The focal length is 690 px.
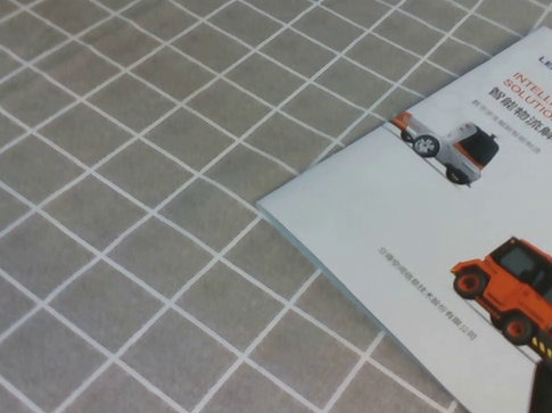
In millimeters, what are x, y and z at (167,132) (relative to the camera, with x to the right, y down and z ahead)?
(-68, -47, 442)

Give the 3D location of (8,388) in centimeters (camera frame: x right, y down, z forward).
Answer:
(-12.4, 8.5, 32.9)

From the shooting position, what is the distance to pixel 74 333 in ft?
1.145

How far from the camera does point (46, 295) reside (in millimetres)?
362

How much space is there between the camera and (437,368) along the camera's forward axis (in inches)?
13.75

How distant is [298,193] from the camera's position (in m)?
0.415

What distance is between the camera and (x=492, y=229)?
411mm

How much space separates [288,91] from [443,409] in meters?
0.240

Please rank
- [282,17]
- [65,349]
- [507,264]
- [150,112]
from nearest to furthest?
1. [65,349]
2. [507,264]
3. [150,112]
4. [282,17]

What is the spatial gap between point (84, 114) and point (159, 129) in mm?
48

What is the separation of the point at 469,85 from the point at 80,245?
0.288m

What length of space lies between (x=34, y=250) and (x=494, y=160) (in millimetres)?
285

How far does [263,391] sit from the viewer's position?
0.336 metres

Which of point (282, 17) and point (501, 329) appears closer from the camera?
point (501, 329)

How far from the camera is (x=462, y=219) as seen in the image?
414 millimetres

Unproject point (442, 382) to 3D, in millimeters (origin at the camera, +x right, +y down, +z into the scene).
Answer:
(84, 89, 344)

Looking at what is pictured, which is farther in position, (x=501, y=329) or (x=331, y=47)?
(x=331, y=47)

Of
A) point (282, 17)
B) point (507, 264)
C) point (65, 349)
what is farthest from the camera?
point (282, 17)

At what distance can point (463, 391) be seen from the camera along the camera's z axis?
13.46 inches

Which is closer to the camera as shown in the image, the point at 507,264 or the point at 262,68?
the point at 507,264

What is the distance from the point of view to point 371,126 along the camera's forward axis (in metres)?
0.463

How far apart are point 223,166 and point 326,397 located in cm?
16.0

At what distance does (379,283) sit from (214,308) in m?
0.091
